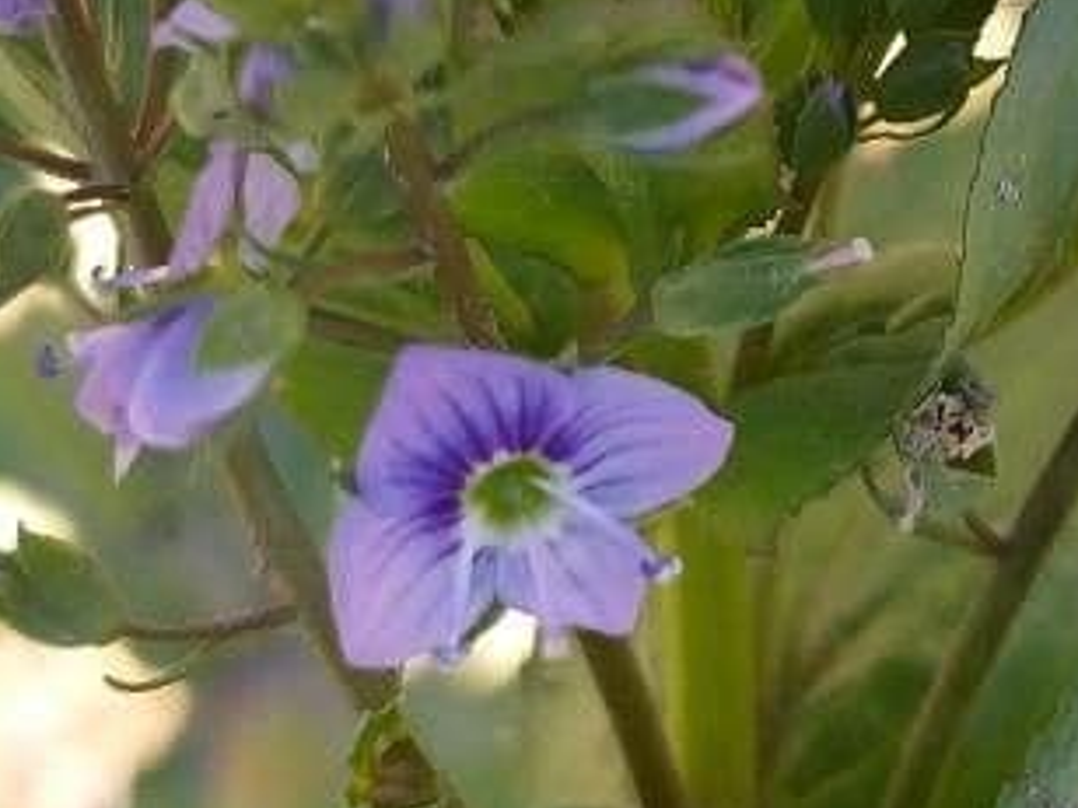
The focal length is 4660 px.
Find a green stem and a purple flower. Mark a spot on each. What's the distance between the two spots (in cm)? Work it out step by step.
Green stem: pixel (148, 253), depth: about 11.5 cm
Purple flower: pixel (509, 498), depth: about 11.2 cm
Difference in the image plane: about 1.1 cm
Depth difference = 11.5 - 11.2 = 0.3 cm
Distance = sqrt(difference in the image plane^2 + depth difference^2) = sqrt(1.1^2 + 0.3^2) = 1.1 cm
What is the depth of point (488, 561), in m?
0.112
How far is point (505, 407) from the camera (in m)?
0.111
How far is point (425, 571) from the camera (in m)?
0.112
